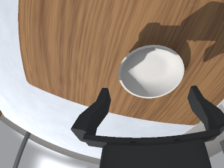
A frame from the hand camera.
What distance separates pixel (19, 72) from the camera? In inches, please. Digits only.
=> 9.1
By how much does the camera's distance to pixel (64, 98) exceed its distance to the bowl located at (151, 71)? In inches, please. Digits only.
=> 3.2
Measure how much further back pixel (15, 92) is relative to pixel (102, 7). In inches, please. Digits only.
=> 6.5
The bowl located at (151, 71) is how far from pixel (64, 109)? In inches, please. Digits only.
=> 8.5
Give me the depth of pixel (185, 16). In inches, please. Digits only.
=> 4.5
Distance from camera to pixel (64, 109): does it exceed 6 inches? Reply YES or NO.
=> YES.
Find the depth of pixel (104, 128). In inches, please. Digits only.
=> 12.1
